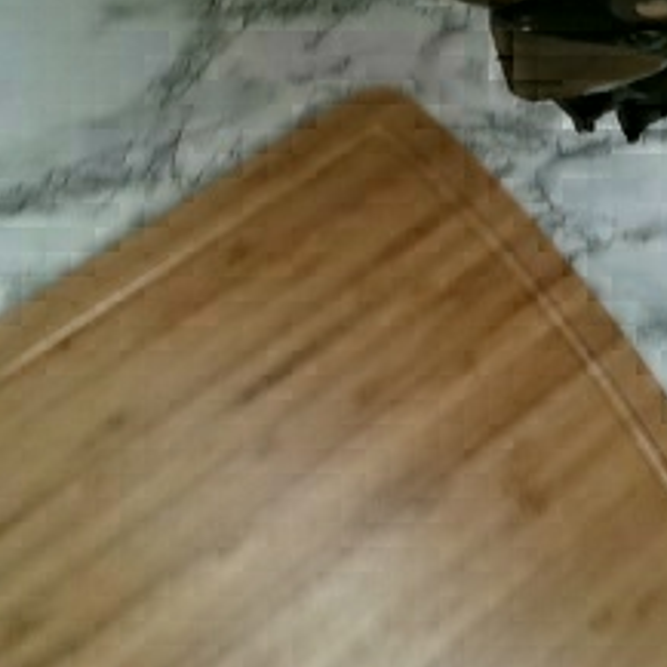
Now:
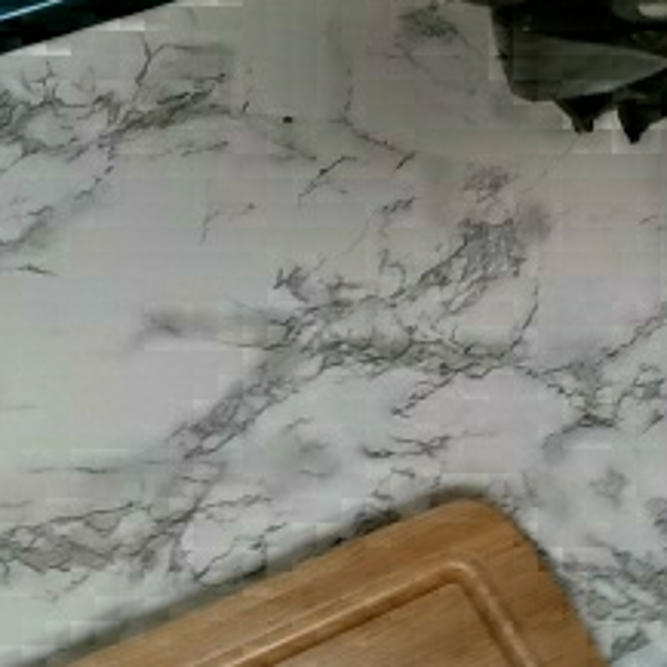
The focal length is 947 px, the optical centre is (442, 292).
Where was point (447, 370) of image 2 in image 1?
[337, 12]
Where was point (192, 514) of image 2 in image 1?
[178, 141]
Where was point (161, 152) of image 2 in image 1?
out of view
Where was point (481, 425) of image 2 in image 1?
[371, 45]
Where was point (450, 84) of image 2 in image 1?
out of view
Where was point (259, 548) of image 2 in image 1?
[234, 155]
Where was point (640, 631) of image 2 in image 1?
[510, 160]
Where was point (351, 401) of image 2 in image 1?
[273, 44]
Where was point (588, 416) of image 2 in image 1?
[447, 26]
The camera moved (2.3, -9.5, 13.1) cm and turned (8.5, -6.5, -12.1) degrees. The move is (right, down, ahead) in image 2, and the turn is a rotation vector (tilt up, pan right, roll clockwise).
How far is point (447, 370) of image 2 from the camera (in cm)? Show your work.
In image 1: (337, 12)
Lens distortion: small
Without the rotation = (337, 12) rotated by (-8.5, 6.5, 12.1) degrees = (490, 155)
Shift in y = 155 - 370 = -215 px
Pixels from centre = 155 - 292 = -137 px
Depth = (focal length * move down - pixels from centre * move ahead) / shift = (947 * (-9.5) - (-137) * 13.1) / (-215) = (-8996.5 - (-1794.7)) / (-215) = -7201.8 / (-215) = 33.5 cm
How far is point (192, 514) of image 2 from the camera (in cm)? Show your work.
In image 1: (178, 141)
Lens distortion: small
Without the rotation = (178, 141) rotated by (-8.5, 6.5, 12.1) degrees = (315, 245)
Shift in y = 245 - 514 = -269 px
Pixels from centre = 245 - 292 = -47 px
Depth = (focal length * move down - pixels from centre * move ahead) / shift = (947 * (-9.5) - (-47) * 13.1) / (-269) = (-8996.5 - (-615.7)) / (-269) = -8380.8 / (-269) = 31.2 cm
